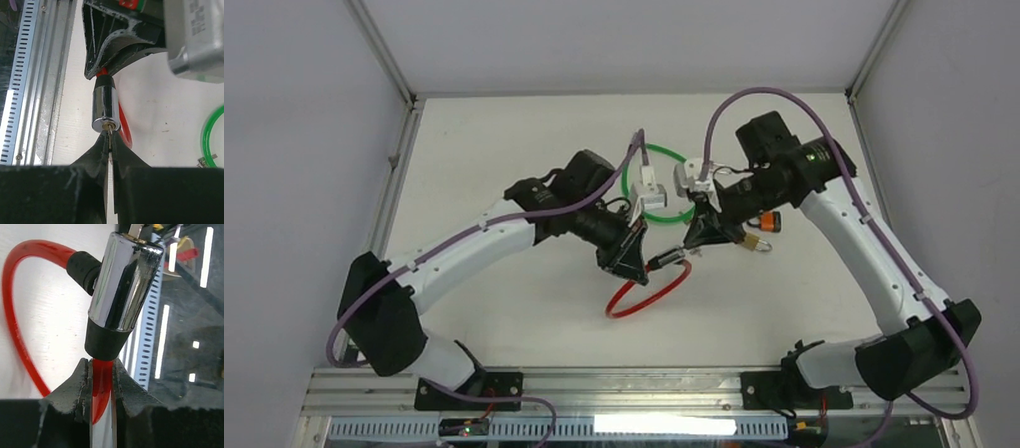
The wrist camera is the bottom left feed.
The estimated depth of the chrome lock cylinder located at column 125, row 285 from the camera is 9.1 centimeters.
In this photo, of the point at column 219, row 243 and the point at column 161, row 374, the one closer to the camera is the point at column 161, row 374.
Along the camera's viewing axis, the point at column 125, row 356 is 38.9 centimeters out.
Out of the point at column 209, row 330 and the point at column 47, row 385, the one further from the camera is the point at column 209, row 330.
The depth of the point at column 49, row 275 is 30.4 centimeters.
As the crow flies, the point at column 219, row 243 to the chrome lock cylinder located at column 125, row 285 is 58.6 centimeters.
